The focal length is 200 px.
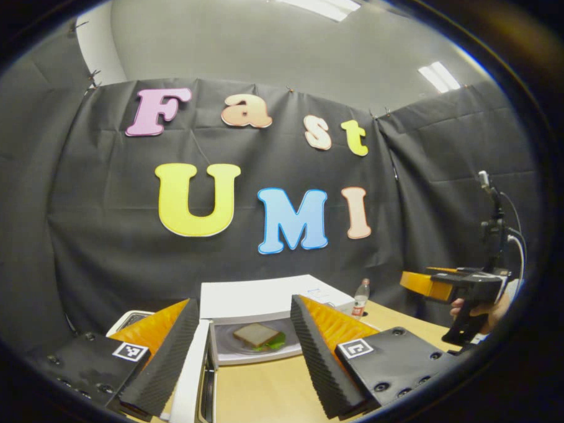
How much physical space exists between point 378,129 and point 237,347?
169.2 centimetres

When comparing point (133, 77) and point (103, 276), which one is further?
point (133, 77)

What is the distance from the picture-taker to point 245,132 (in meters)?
0.861

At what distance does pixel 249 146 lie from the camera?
86.0cm

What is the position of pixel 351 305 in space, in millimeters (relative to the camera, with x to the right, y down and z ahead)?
(221, 309, 504)

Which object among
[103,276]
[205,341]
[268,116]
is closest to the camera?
[205,341]

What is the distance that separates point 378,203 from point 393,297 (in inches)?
26.85

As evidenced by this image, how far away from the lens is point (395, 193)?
1.183 metres

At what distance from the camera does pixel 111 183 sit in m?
0.557

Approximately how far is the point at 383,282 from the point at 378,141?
42.10 inches

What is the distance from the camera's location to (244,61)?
5.271ft

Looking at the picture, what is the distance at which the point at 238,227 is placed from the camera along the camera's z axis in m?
0.792

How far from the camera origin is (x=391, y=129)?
121.3 cm

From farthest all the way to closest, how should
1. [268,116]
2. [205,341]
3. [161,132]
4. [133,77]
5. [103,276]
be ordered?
[133,77], [268,116], [161,132], [103,276], [205,341]

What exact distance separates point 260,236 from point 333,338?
75.6 centimetres

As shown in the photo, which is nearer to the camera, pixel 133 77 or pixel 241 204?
pixel 241 204

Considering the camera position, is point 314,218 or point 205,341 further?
point 314,218

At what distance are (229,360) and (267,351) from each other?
4.88 inches

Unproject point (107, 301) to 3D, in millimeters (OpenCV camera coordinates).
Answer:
(-663, 425, 476)

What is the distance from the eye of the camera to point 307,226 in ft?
3.070

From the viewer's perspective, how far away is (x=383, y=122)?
1.264 m

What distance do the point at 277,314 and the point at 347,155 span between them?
1039 millimetres

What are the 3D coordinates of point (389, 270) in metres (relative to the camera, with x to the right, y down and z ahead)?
(0.688, 0.404, 1.057)
